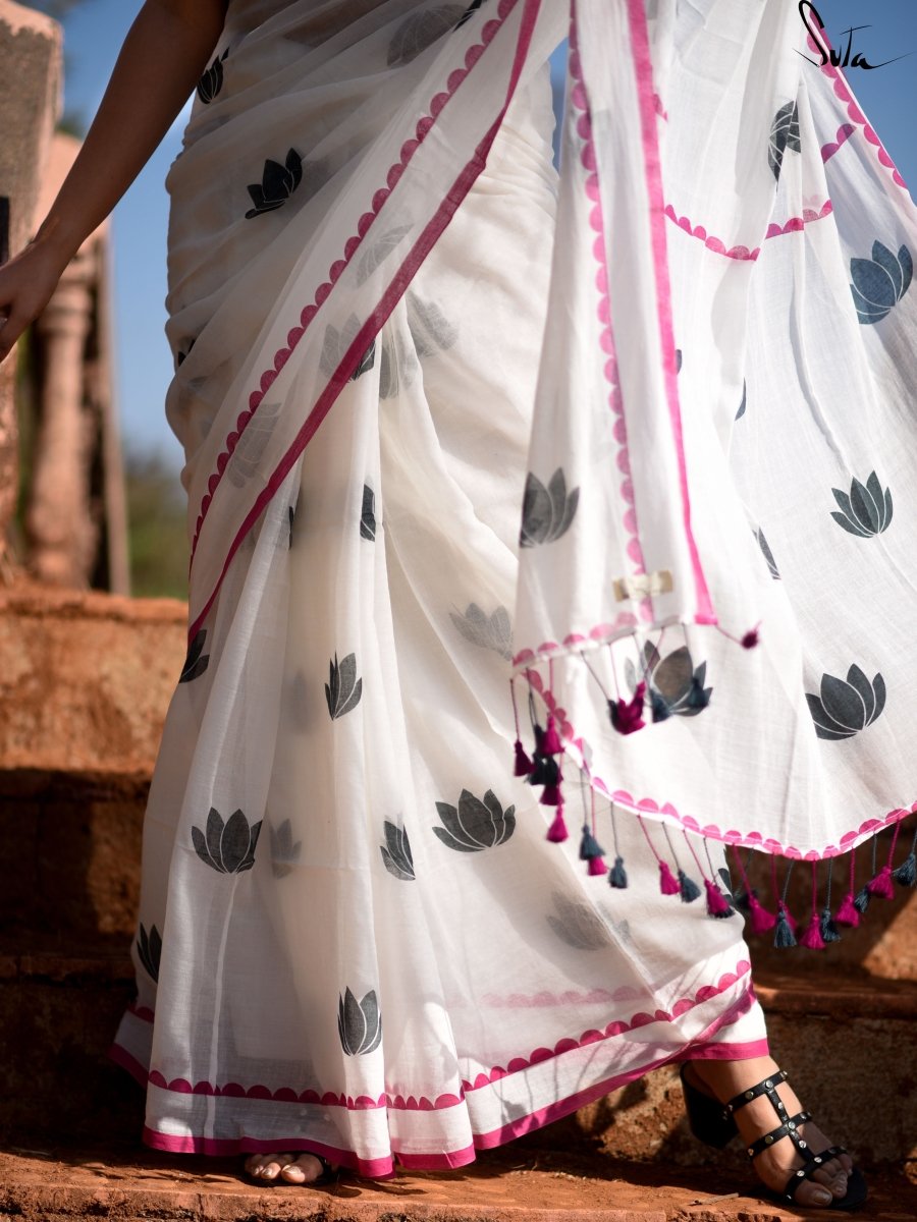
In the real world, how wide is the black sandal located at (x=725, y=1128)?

About 3.2 inches.

